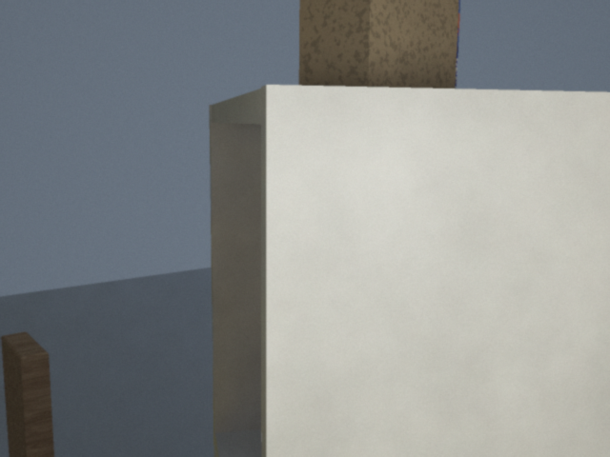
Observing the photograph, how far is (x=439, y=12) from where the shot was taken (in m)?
0.417

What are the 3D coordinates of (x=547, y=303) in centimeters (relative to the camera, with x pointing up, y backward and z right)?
(-3.5, -30.8, 11.4)

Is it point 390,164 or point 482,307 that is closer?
point 390,164

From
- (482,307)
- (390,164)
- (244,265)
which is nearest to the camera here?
(390,164)

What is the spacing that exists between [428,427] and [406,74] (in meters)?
0.206

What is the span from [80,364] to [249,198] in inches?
121.00

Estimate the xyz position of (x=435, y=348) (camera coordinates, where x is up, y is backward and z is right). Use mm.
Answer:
(-55, -299, 59)

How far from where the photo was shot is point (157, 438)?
8.494 feet

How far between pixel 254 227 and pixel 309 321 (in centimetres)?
32.3

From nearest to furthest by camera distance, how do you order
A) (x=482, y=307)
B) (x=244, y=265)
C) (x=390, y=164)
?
1. (x=390, y=164)
2. (x=482, y=307)
3. (x=244, y=265)

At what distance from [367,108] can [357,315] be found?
90 mm

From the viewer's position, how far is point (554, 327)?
0.311 meters

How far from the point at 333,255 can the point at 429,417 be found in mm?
92

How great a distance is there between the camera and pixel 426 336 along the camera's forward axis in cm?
29.7

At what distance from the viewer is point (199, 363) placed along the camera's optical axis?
3.400 metres

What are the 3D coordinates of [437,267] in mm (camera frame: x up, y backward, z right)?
(-17, -293, 59)

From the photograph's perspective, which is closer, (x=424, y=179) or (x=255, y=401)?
(x=424, y=179)

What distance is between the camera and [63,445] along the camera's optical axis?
2.528m

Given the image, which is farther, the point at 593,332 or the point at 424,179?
the point at 593,332

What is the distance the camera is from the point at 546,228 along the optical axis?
0.301m

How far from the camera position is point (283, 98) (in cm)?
26.7

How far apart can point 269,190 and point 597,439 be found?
208 millimetres

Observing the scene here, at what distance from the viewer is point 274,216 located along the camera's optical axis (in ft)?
0.898
